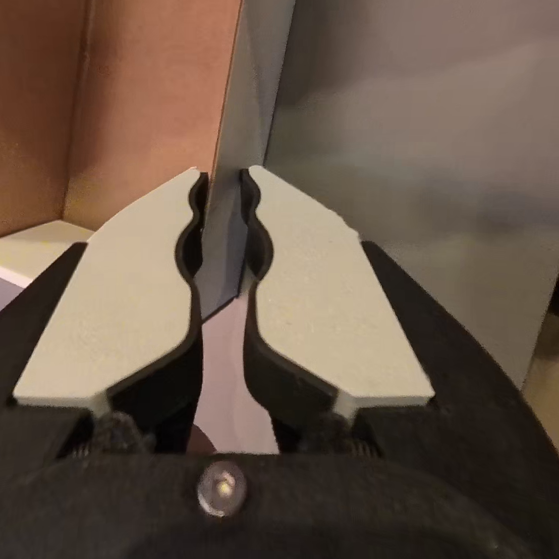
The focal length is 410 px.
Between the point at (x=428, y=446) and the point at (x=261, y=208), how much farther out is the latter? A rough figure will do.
4 cm
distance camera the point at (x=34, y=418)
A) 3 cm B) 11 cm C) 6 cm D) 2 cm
C
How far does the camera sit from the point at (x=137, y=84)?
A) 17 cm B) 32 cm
A
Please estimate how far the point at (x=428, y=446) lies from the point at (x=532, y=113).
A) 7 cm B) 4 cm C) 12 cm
C
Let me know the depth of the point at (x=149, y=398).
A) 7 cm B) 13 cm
A
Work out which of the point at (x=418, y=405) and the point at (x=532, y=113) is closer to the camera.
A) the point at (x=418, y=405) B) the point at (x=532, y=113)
A
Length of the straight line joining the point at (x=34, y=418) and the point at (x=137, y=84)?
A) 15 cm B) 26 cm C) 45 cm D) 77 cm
A
